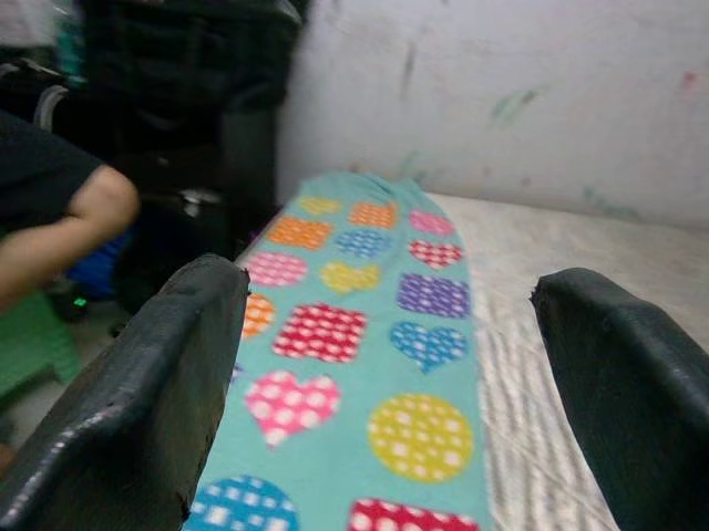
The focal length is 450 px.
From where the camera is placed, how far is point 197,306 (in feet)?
0.24

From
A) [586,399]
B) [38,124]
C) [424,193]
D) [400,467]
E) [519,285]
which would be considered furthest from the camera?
[424,193]

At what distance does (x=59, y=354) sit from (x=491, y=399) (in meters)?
0.94

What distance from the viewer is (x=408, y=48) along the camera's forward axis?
1.22m

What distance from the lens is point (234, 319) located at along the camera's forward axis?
3.67 inches

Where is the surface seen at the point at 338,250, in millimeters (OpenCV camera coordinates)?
(-33, -20, 942)

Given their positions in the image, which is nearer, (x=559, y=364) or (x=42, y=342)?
(x=559, y=364)

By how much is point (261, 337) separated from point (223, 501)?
0.26m

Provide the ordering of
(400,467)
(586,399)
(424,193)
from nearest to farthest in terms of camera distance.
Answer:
1. (586,399)
2. (400,467)
3. (424,193)

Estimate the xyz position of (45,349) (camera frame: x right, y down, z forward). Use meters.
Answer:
(-0.670, 0.193, 0.988)

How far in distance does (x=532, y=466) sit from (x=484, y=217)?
0.78 m

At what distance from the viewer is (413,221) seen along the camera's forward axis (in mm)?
1103

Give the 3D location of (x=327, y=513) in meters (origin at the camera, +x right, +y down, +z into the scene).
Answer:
(-0.027, 0.251, 0.448)

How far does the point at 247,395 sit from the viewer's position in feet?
1.89

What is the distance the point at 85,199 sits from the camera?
0.86 m

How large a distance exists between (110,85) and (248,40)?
341 millimetres

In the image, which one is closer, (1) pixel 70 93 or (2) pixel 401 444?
(2) pixel 401 444

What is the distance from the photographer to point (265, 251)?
0.91 m

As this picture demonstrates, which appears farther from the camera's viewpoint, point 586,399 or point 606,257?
point 606,257

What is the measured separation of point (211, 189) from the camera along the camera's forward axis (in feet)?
3.67

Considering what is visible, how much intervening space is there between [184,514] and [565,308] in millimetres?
78

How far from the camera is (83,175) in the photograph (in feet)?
2.84

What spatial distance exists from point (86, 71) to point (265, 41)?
42.8 centimetres
